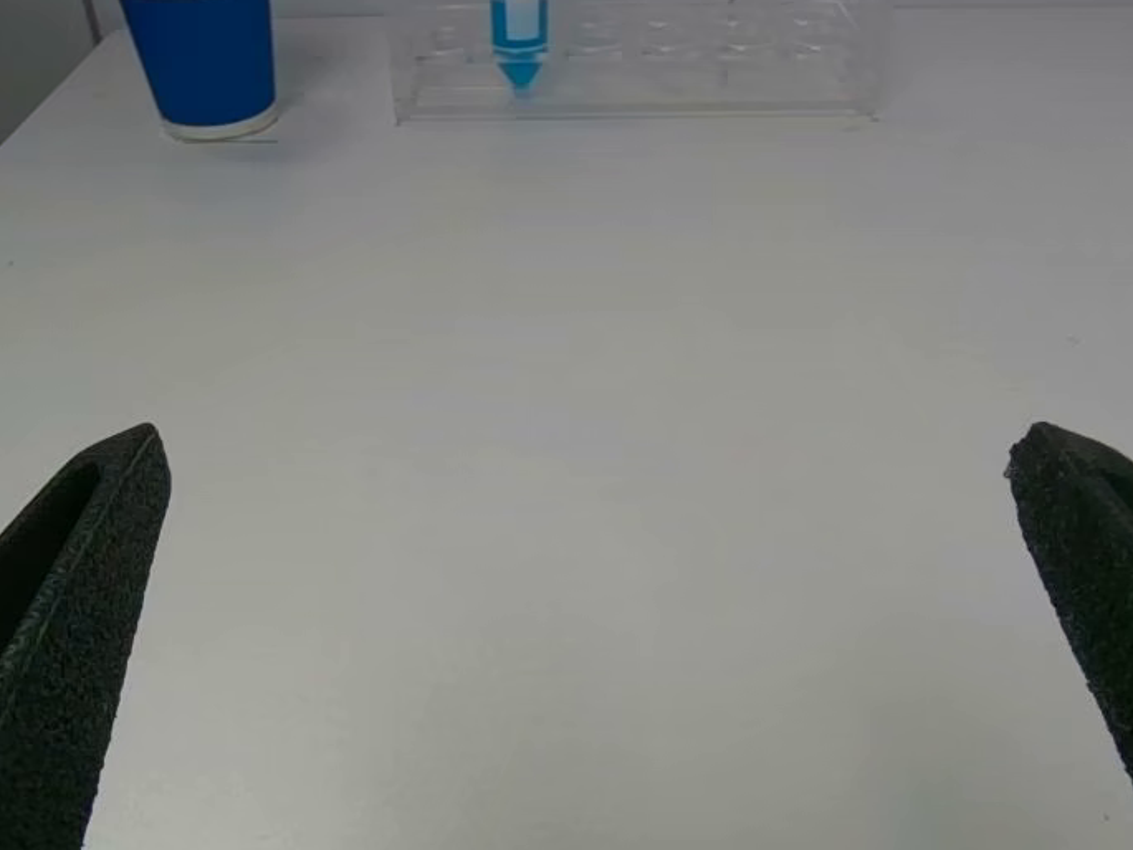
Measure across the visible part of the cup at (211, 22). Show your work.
Actual size ≈ 6.7 cm
Opposite edges: (129, 29), (272, 18)
Apparent size = √((272 − 129)² + (29 − 18)²) = 143 px
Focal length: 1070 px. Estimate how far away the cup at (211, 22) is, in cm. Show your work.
Distance from the camera = focal length × actual size ÷ apparent size = 1070 × 6.7 ÷ 143 = 50.1 cm
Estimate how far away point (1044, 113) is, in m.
0.535
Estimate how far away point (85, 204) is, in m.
0.489
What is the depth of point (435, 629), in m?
0.282
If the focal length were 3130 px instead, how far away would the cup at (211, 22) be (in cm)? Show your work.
Distance from the camera = focal length × actual size ÷ apparent size = 3130 × 6.7 ÷ 143 = 146.7 cm
